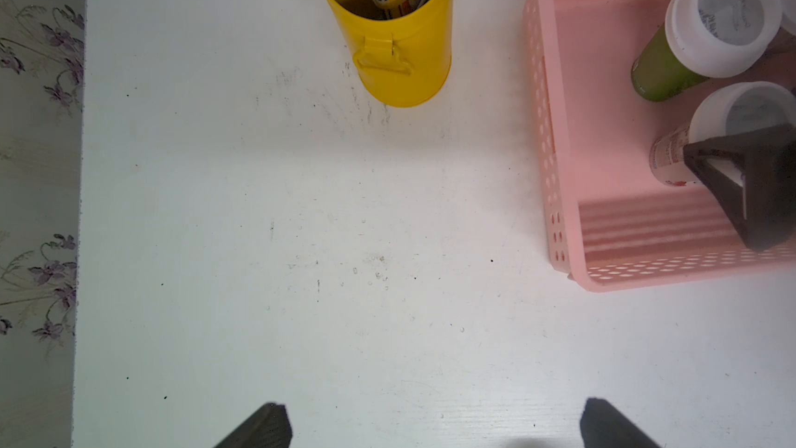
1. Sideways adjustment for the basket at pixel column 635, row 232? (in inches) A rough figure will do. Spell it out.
Seven inches right.
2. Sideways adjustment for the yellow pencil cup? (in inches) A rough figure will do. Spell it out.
One inch left.
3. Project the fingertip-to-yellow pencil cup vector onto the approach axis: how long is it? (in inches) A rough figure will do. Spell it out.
Seven inches.
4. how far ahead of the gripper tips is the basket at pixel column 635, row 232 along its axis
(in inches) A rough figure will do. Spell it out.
Eight inches.
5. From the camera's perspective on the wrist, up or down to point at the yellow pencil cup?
Up.
